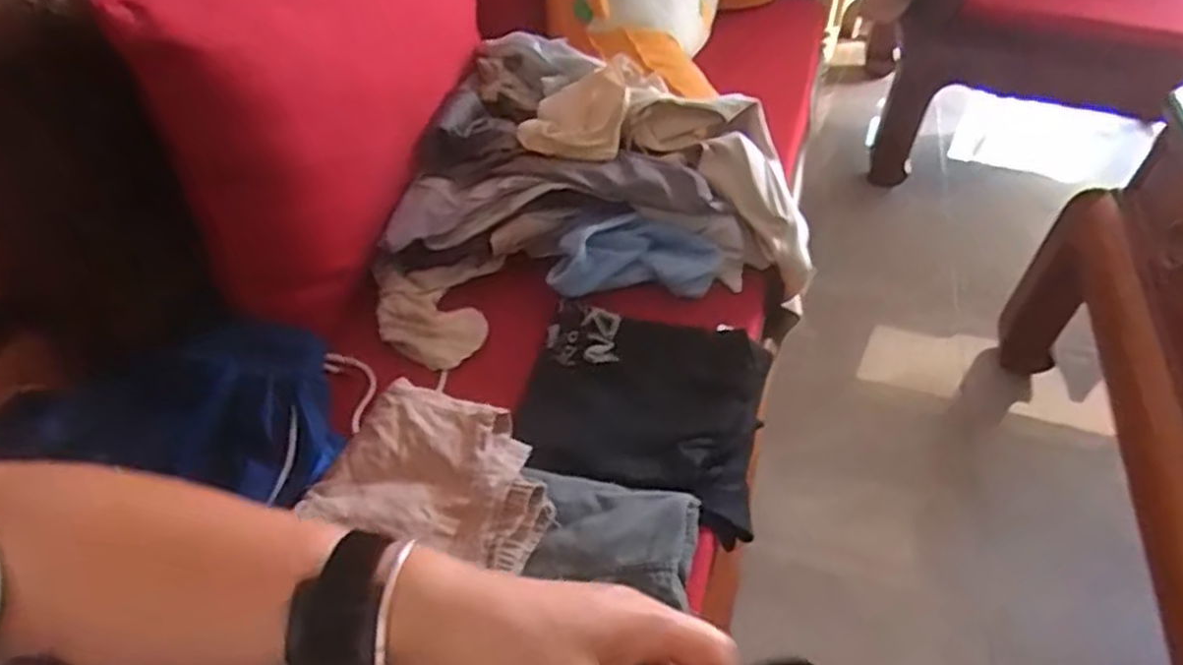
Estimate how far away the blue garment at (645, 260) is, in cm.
83.3
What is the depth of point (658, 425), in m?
0.706
